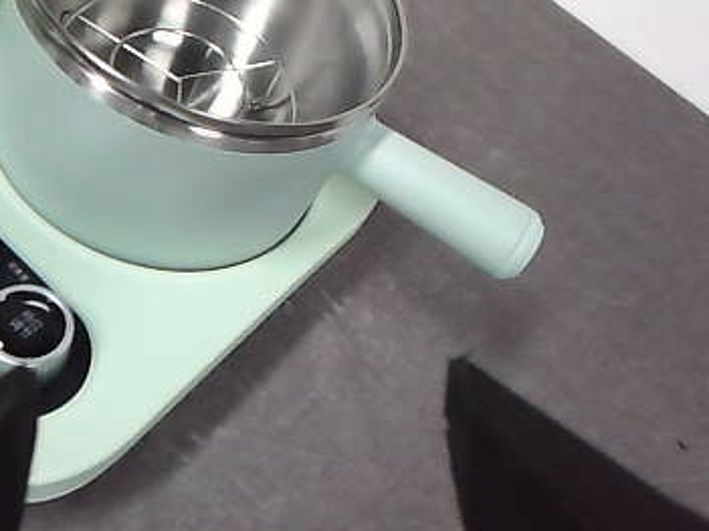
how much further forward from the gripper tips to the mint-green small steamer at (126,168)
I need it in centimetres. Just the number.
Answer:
20
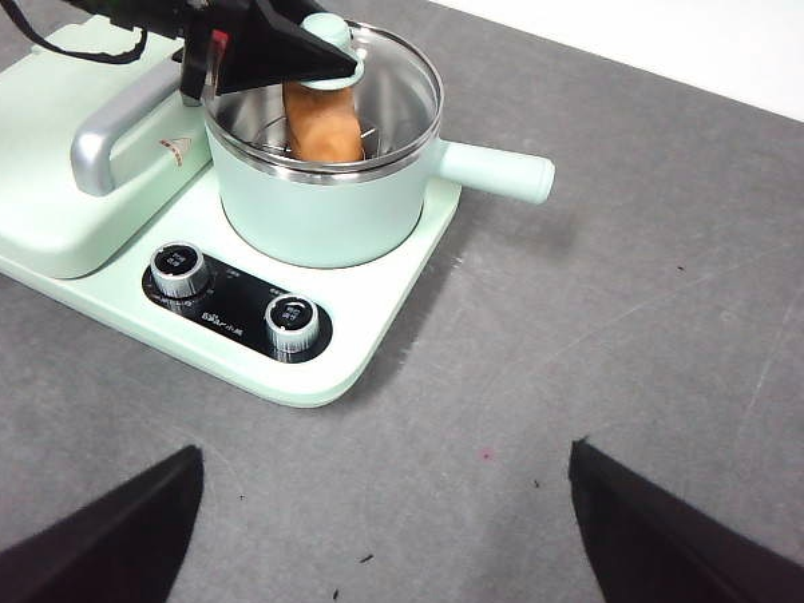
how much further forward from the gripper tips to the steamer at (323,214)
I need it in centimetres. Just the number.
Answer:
27
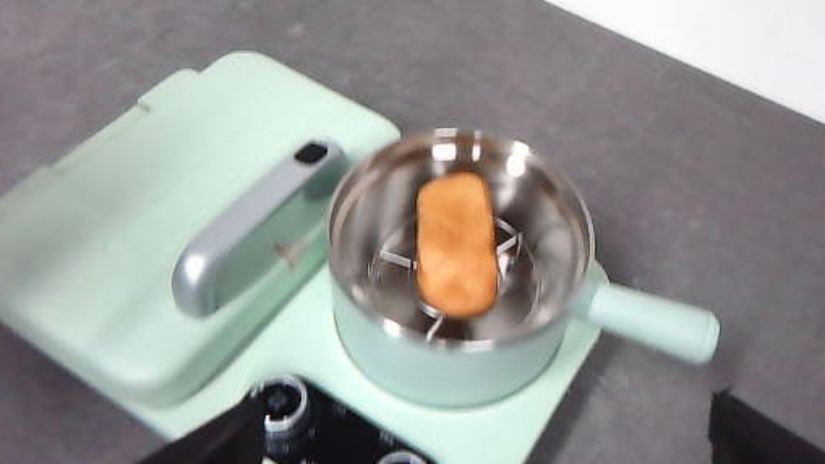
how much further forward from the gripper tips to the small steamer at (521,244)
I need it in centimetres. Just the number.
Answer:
34
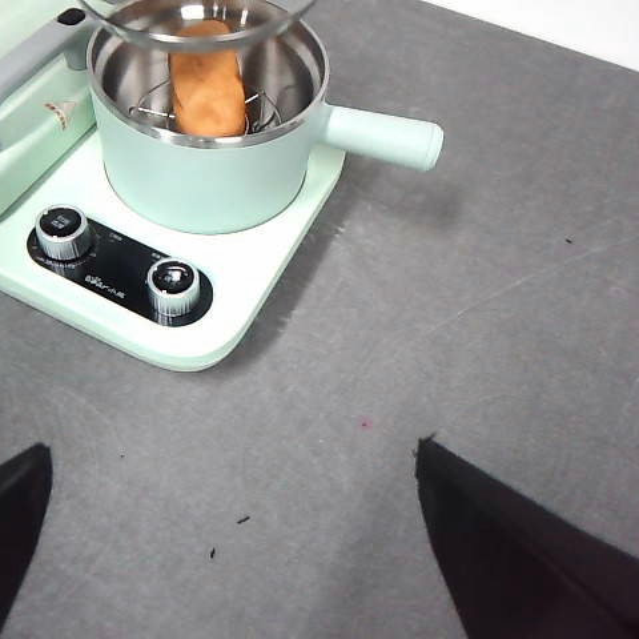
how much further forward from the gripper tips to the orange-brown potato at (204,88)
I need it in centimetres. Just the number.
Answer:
31
